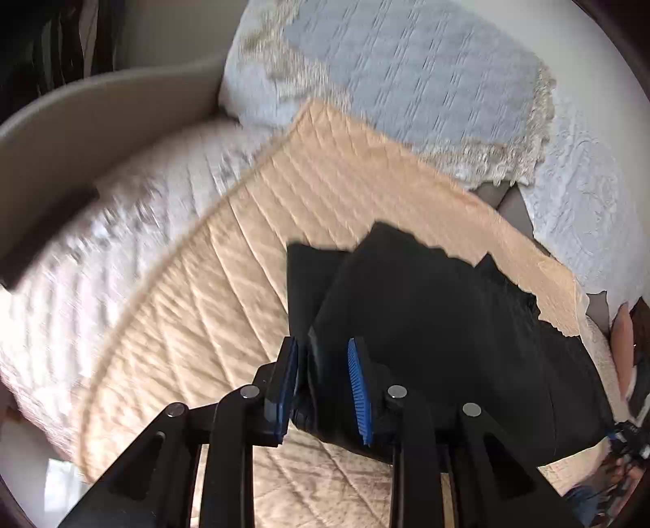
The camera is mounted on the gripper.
At what distance from the camera does pixel (377, 228) appear? Answer in a sentence.
=> As far as I can tell, pixel (377, 228) is 0.259 metres from the camera.
Determine whether pixel (199, 113) is positioned at a distance of less than 0.6 metres from the camera. Reply YES or NO.
=> YES
Which lies at the greater depth: pixel (184, 140) or pixel (236, 325)? Answer in a sentence.
=> Of pixel (184, 140) and pixel (236, 325), the camera is farther from pixel (184, 140).
Which lies at the greater depth: pixel (300, 103) or pixel (344, 195)? Answer in a sentence.
=> As for pixel (300, 103) and pixel (344, 195), the farther away is pixel (300, 103).
Report the depth value at pixel (512, 256). Answer in a sentence.
=> From the viewpoint of this photo, pixel (512, 256) is 0.454 metres away.
